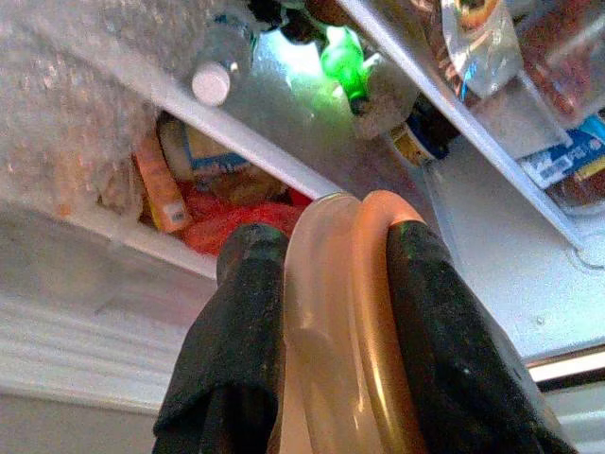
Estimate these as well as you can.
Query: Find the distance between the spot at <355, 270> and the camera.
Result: roughly 7.5 cm
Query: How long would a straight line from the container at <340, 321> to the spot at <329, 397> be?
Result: roughly 1.4 cm
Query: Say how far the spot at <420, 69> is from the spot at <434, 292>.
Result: roughly 24.7 cm
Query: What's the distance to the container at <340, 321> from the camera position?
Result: roughly 7.1 cm
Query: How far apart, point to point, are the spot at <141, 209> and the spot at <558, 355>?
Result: roughly 54.5 cm
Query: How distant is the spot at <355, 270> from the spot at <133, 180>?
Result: roughly 45.6 cm
